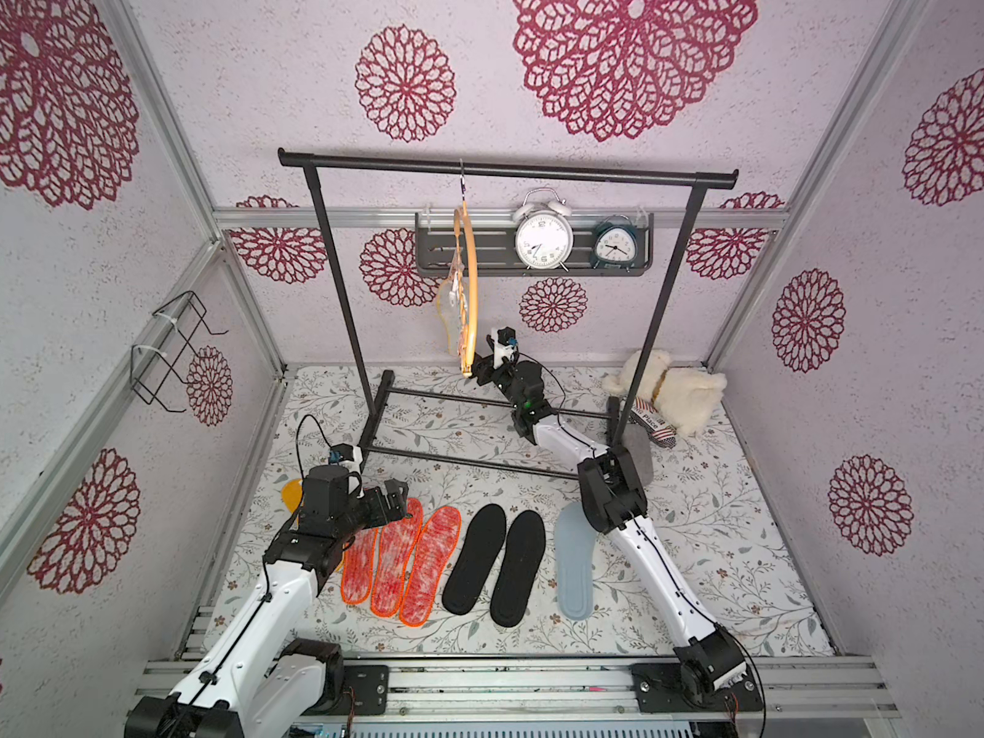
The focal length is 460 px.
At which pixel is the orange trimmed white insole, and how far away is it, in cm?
(434, 545), 91.4 cm
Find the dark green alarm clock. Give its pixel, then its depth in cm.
(616, 242), 91.7 cm
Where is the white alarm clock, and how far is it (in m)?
(543, 240), 0.888 m
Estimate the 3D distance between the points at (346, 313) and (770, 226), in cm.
88.9
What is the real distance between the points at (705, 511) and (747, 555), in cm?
11.0
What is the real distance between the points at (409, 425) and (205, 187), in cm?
63.8
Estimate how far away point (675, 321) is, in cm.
118.8
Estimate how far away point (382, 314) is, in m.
1.162
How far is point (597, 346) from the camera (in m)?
1.248
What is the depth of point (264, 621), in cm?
49.5
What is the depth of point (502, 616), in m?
0.819
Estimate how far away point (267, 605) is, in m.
0.512
